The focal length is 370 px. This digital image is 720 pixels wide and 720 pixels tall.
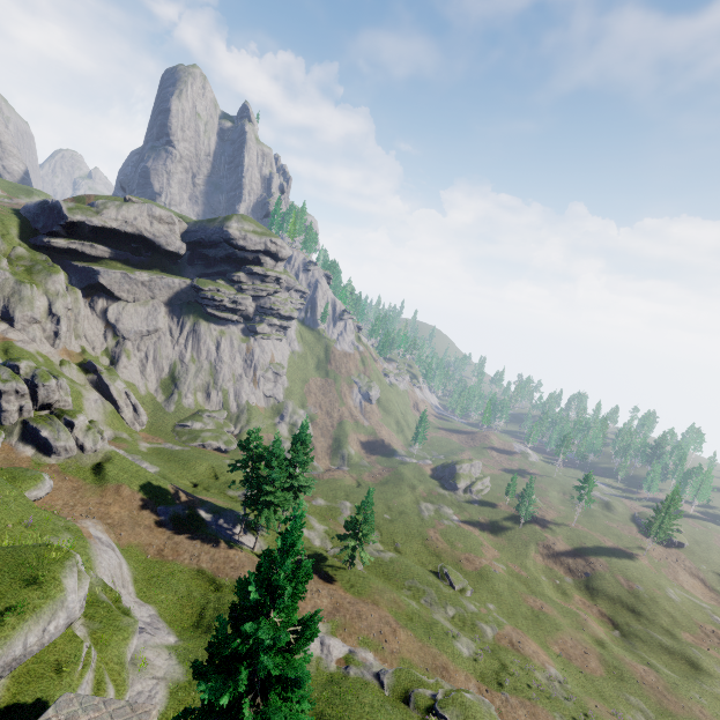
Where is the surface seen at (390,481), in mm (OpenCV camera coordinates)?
(6241, 25696, 77703)

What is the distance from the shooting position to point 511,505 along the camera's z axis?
260ft

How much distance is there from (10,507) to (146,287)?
5938 cm

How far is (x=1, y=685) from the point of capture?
46.0 ft

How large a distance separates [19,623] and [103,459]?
95.2 ft

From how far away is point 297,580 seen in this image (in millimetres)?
12746

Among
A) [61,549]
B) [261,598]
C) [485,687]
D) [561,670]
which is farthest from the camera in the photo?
[561,670]

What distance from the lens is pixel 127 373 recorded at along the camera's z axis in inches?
2644

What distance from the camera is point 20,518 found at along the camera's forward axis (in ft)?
70.2

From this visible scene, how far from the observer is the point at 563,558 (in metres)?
67.5

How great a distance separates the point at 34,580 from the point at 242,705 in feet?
33.7

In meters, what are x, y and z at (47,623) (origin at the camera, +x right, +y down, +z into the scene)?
(-12.44, 10.51, 14.45)

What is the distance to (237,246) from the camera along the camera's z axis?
78.4 metres

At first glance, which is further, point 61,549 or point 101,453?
point 101,453

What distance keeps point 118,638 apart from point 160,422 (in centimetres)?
5434

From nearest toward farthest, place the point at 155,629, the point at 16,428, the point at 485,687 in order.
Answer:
the point at 155,629 < the point at 485,687 < the point at 16,428

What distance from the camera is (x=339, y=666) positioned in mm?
27230

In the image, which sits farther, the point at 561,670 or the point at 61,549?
the point at 561,670

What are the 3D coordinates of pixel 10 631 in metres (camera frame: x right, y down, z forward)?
(-13.05, 10.16, 13.53)

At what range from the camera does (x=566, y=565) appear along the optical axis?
218 feet

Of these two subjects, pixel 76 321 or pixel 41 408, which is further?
pixel 76 321

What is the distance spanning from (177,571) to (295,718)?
25778mm

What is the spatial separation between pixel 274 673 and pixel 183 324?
245 ft
